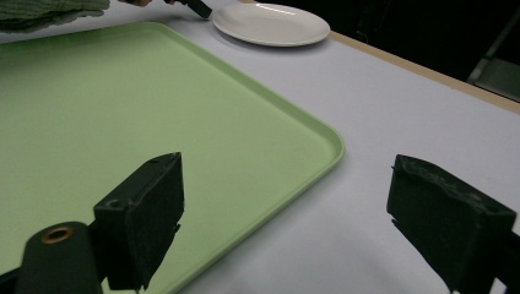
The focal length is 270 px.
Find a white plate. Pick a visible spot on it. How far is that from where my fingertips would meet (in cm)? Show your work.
Where the fingertips would meet: pixel (280, 162), depth ≈ 11.2 cm
White plate: pixel (271, 25), depth ≈ 47.9 cm
Ahead = object depth − fingertip depth = 47.9 − 11.2 = 36.7 cm
Right of the fingertips ≈ 1.3 cm
Down from the fingertips ≈ -22.6 cm
Total distance = √(ahead² + right² + down²) = √(36.7² + 1.3² + (-22.6)²) = 43.1 cm
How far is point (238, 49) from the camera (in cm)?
40.3
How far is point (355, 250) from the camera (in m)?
0.183
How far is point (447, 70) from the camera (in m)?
1.471
